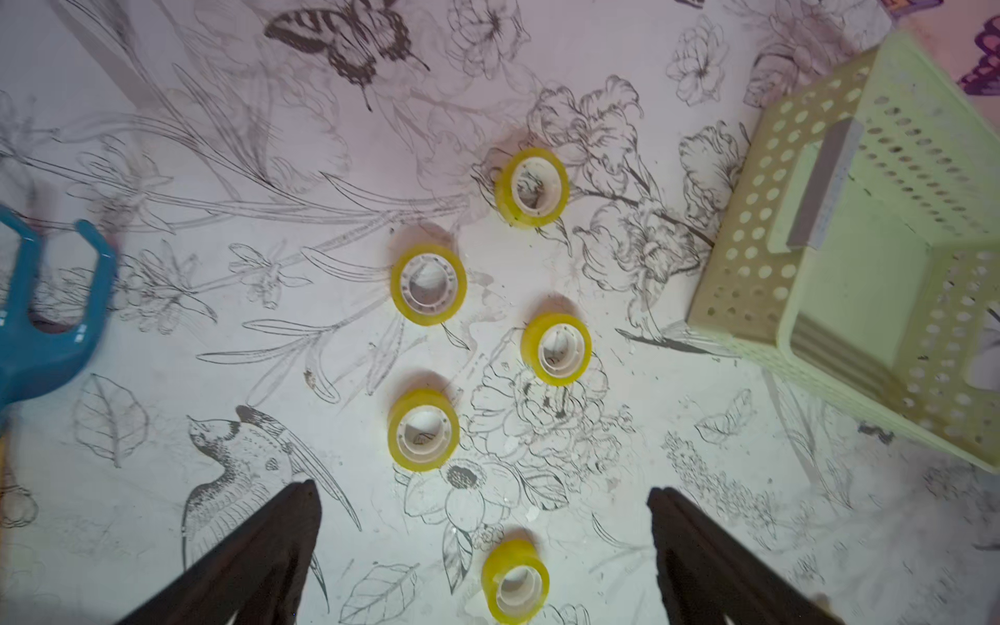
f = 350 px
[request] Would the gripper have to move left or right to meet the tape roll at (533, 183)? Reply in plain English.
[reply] In this image, the tape roll at (533, 183) sits on the gripper's right.
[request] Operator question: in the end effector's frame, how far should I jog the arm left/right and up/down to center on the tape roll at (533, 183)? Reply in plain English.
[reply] To line the gripper up with the tape roll at (533, 183) in its own frame, it should move 3 centimeters right and 5 centimeters up.
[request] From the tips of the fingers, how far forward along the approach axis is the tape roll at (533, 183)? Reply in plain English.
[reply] The approach depth from the fingertips to the tape roll at (533, 183) is about 20 centimeters.
